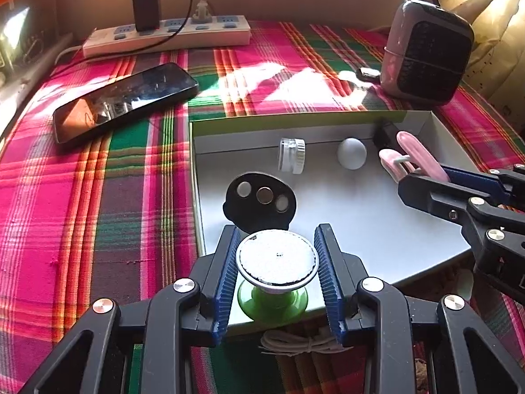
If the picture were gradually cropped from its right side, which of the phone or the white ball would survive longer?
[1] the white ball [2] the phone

[2]

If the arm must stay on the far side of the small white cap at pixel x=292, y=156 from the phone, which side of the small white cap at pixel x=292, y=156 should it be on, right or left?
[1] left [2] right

[2]

